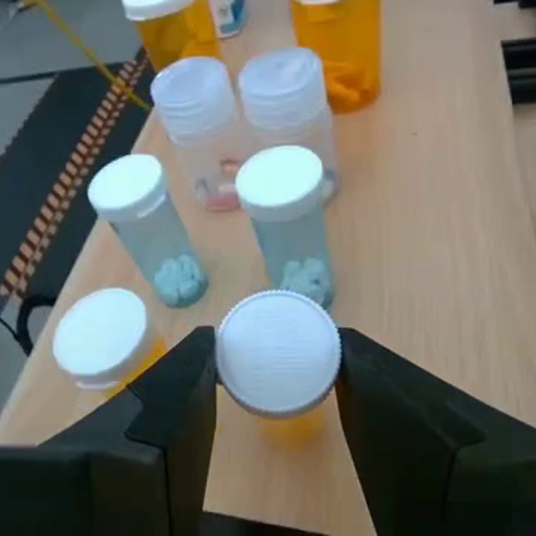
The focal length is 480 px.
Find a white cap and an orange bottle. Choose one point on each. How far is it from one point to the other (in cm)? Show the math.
White cap: pixel (277, 334), depth ≈ 9.9 cm
Orange bottle: pixel (337, 24), depth ≈ 21.4 cm
Difference across the image ≈ 12.9 cm
Depth difference = 21.4 − 9.9 = 11.5 cm
Distance = √(difference across the image² + depth difference²) = √(12.9² + 11.5²) = 17.3 cm
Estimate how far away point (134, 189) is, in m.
0.157
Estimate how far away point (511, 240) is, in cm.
17.6
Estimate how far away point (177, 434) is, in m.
0.065
